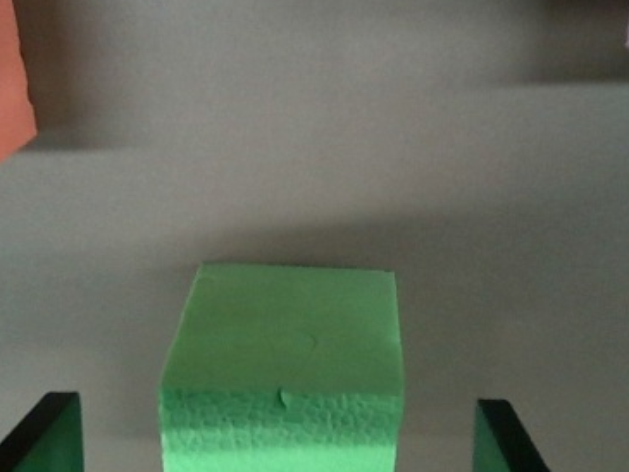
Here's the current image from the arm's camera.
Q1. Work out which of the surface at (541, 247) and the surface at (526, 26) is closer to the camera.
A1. The surface at (526, 26)

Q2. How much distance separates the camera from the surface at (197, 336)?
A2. 18.0 cm

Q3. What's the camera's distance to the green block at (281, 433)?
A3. 16.5 cm

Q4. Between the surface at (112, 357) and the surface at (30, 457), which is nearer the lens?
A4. The surface at (30, 457)

